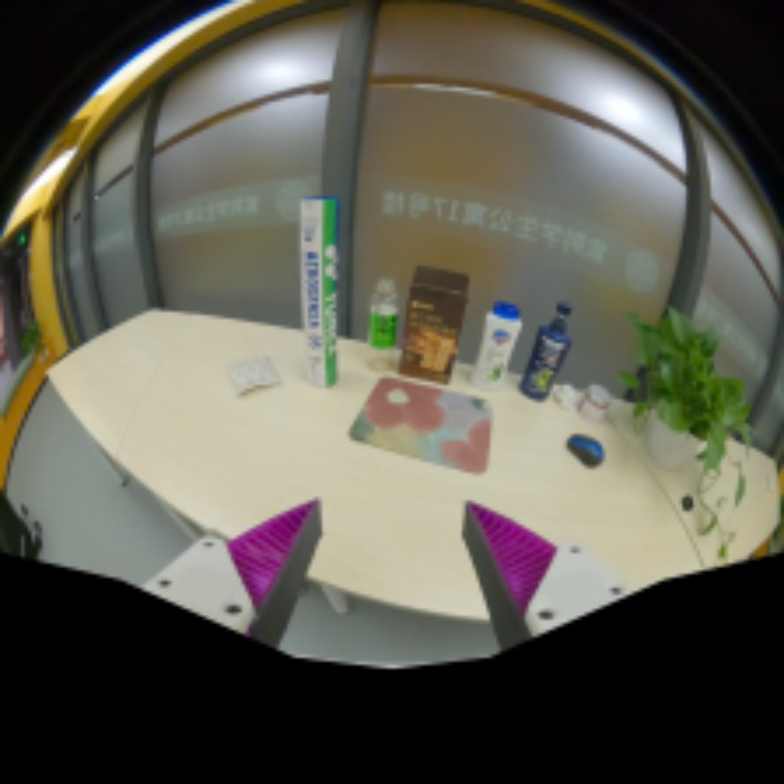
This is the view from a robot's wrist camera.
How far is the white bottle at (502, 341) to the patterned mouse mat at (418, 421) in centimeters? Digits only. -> 24.3
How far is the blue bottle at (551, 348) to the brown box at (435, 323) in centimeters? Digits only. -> 25.5
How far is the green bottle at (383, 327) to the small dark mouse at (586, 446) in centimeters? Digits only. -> 49.1
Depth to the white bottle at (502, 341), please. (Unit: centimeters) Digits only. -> 60.7
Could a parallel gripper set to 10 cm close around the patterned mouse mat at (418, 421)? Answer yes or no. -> No.
